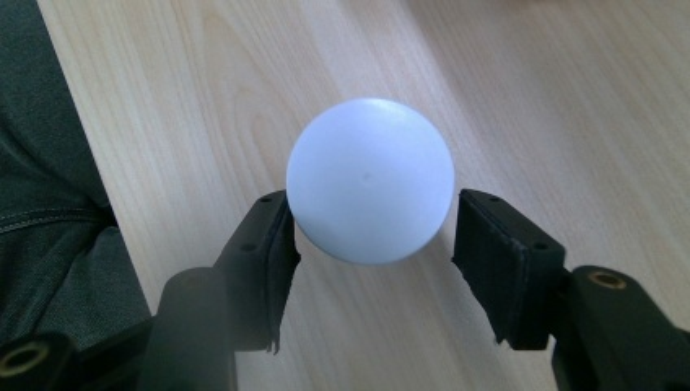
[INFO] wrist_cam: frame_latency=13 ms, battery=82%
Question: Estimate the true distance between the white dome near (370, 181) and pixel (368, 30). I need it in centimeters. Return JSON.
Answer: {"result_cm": 8.6}

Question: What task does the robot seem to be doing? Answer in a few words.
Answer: Grasping a round white object

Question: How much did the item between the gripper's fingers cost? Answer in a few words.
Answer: Can't tell from the photo

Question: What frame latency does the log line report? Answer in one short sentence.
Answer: The frame latency is 13 ms.

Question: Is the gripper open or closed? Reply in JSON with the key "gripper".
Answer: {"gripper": "open"}

